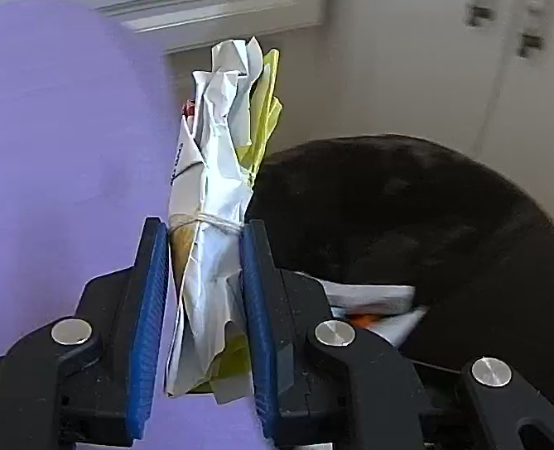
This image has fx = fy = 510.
**what depth is the spot at (357,373) at**
3.0 in

**So how far is the spot at (517,342) from the spot at (131,170)?**
10.9 in

**I'd like the distance from the camera to the spot at (322,390).**
3.0 in

**Depth difference? the spot at (446,208) vs. the spot at (131,170).**
5.9 in

**Is the spot at (132,161) more than 5 in from where the picture was taken?**
yes

**I'd like the distance from the camera to the spot at (517,342).**
12.8 in

**what is distance of the spot at (45,197) to the camera**
9.3 in

